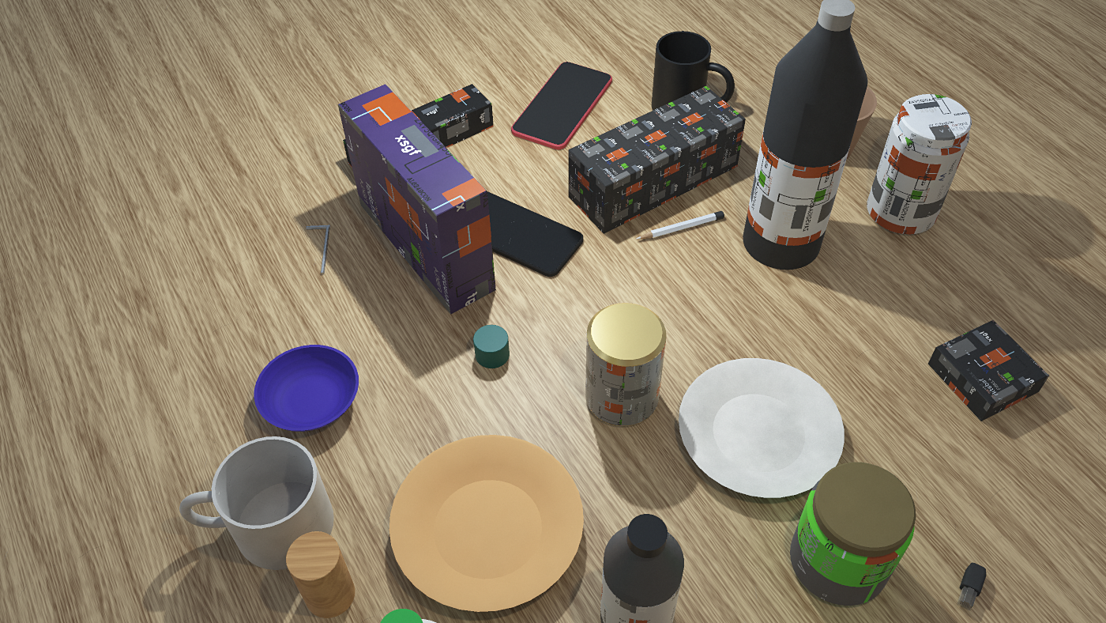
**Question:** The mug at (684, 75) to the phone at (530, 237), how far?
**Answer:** approximately 28.3 cm

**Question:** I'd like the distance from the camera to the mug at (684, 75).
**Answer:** approximately 122.4 cm

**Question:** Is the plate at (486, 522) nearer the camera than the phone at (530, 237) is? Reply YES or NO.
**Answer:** YES

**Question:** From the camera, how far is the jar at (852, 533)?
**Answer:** approximately 80.9 cm

